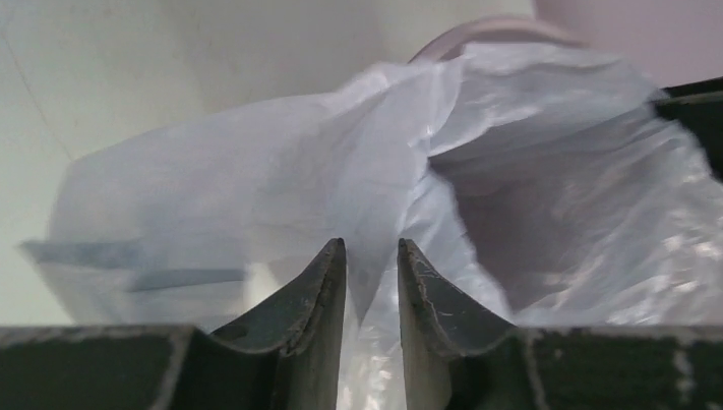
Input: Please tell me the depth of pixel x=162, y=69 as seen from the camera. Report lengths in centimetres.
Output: Roughly 40.6 cm.
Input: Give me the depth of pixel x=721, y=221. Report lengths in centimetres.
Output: About 26.7 cm.
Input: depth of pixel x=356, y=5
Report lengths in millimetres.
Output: Approximately 512 mm.
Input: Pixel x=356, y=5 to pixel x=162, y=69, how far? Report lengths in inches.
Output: It comes to 9.3 in.
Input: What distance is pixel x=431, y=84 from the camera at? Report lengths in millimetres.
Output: 186 mm, roughly.
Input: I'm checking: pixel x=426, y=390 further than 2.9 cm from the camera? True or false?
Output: True
